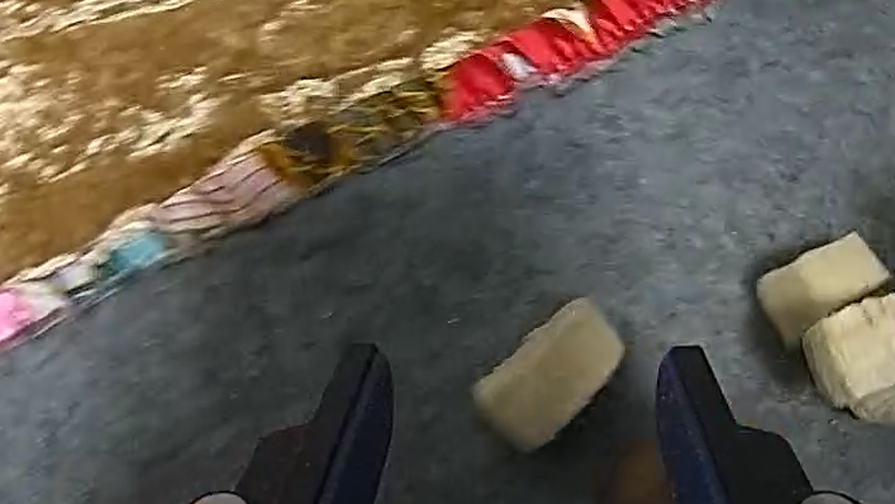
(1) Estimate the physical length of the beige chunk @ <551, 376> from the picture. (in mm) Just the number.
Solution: 27
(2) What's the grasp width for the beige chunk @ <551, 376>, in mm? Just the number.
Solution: 15
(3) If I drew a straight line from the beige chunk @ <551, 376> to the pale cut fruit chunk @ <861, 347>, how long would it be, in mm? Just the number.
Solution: 59
